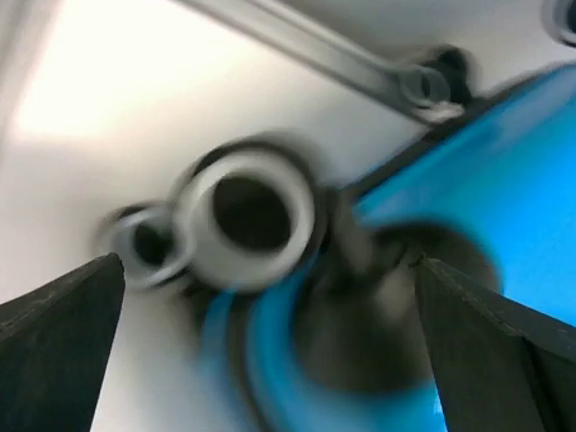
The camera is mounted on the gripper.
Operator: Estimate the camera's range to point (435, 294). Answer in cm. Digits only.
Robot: 13
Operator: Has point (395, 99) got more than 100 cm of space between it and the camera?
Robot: no
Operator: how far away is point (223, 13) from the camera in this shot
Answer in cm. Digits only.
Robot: 40
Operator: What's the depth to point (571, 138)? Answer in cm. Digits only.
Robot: 27
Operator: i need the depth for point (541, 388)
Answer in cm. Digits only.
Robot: 8
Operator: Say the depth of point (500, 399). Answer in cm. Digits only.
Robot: 9
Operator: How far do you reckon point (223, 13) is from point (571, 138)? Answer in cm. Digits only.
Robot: 27
